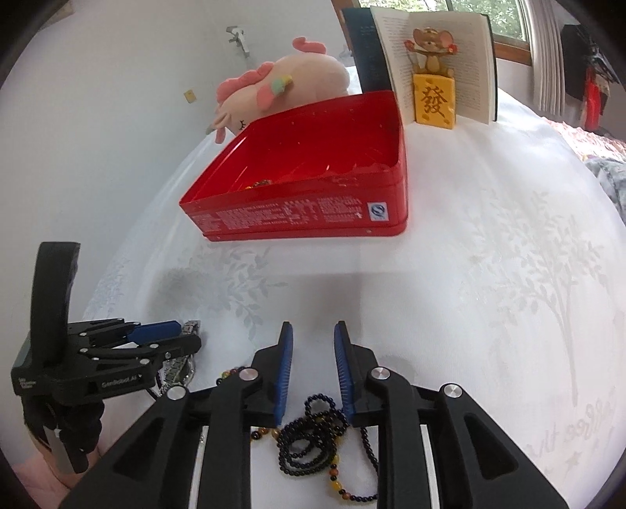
depth reading for the point at [448, 274]: 16 centimetres.
distance from camera to the point at [189, 351]: 18 centimetres.
true distance the point at [339, 213] to the point at [119, 228]: 123 centimetres.
the point at [119, 228] minus the point at [339, 213] depth: 71 centimetres.
the point at [297, 166] camera range: 33 centimetres.
